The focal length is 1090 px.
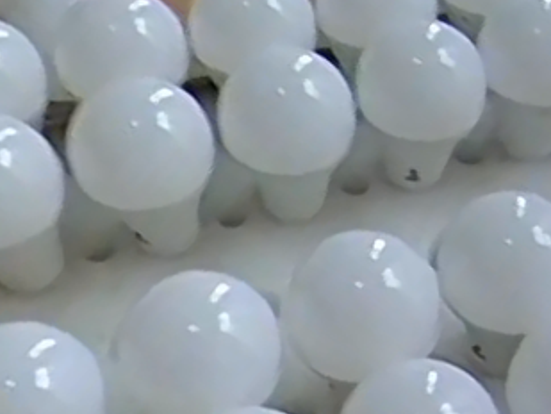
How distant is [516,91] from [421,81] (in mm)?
56

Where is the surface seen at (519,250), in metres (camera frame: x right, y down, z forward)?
(0.107, 0.019, 0.472)

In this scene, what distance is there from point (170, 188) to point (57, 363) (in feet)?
0.359

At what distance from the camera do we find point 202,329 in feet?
1.503

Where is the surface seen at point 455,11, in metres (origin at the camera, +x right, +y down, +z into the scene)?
(0.101, -0.110, 0.604)

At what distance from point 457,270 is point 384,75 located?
12.4cm

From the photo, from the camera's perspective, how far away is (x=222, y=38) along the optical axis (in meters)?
0.575

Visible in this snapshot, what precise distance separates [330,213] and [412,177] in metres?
0.049

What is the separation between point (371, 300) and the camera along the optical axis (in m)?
0.462

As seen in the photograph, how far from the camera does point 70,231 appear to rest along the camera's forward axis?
0.588 meters

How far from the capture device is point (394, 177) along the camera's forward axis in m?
0.605

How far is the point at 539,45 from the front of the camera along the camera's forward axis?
556 millimetres

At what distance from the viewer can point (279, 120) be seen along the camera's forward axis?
0.534 meters

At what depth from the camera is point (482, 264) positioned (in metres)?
0.471

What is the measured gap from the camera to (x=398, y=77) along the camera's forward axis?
1.787 feet

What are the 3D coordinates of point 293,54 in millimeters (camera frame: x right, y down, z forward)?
(9, -76, 543)
